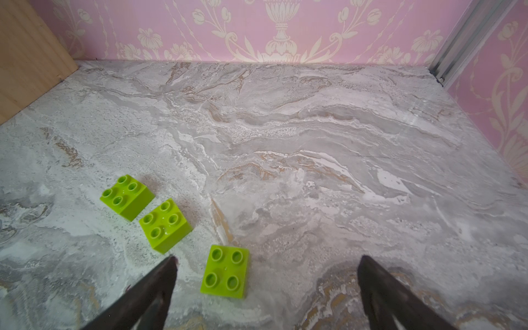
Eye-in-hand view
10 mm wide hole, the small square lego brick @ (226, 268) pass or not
no
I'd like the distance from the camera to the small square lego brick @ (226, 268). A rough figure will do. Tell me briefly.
From the lens, the small square lego brick @ (226, 268) is about 141 mm away.
